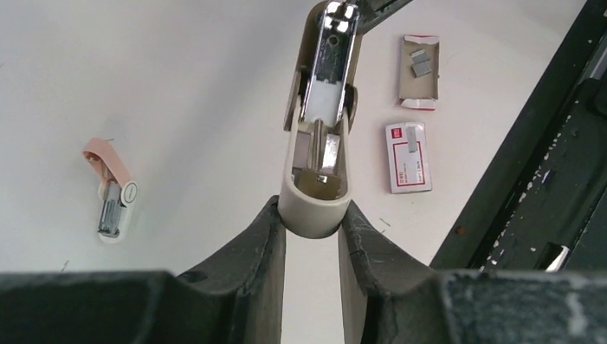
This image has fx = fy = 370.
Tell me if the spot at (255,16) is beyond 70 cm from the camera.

no

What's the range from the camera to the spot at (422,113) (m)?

0.378 m

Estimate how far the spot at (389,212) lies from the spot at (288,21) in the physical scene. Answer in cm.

23.7 cm

